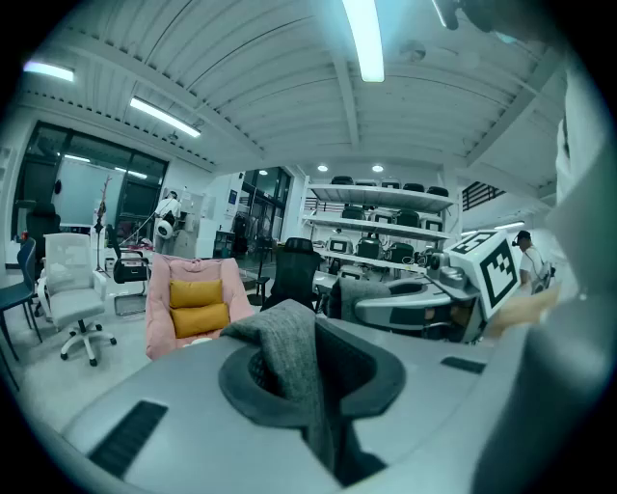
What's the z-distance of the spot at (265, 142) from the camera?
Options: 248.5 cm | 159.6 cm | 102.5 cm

248.5 cm

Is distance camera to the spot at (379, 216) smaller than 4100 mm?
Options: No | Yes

Yes

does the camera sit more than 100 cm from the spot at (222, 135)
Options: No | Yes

Yes

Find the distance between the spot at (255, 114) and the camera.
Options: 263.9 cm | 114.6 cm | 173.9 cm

173.9 cm

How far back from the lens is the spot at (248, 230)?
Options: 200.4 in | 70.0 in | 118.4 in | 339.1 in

200.4 in

